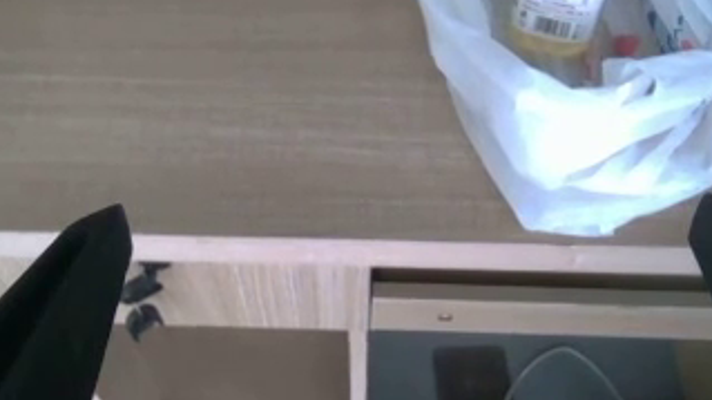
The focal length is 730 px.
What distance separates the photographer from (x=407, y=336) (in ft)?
3.652

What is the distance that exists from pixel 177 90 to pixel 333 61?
0.352 feet

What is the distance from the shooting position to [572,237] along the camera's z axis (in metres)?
0.425

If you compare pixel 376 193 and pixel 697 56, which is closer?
pixel 697 56

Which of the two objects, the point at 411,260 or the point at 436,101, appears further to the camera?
the point at 436,101

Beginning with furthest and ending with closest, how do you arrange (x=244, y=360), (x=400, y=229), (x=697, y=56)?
(x=244, y=360)
(x=400, y=229)
(x=697, y=56)

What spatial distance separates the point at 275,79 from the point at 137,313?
0.179 metres

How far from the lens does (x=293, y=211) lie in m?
0.429

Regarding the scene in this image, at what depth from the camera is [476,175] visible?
17.58 inches

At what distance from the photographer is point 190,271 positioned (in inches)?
17.78

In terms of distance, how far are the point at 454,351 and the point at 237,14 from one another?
2.346 feet

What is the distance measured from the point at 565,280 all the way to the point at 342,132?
18.1 centimetres

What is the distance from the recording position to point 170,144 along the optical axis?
456mm

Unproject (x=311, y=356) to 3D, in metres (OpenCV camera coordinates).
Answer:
(-0.062, 0.214, 0.972)

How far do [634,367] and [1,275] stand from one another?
3.011 feet

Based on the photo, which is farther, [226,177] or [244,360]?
[244,360]

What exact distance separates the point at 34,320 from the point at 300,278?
36.9cm

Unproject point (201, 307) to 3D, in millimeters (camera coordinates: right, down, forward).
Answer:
(-106, 74, 490)

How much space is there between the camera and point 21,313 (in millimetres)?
95

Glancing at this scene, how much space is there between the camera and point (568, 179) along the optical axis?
376 millimetres

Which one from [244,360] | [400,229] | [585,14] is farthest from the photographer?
[244,360]

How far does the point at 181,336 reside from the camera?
98.5cm

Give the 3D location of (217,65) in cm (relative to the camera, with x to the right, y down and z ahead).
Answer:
(-9.5, -9.0, 49.9)
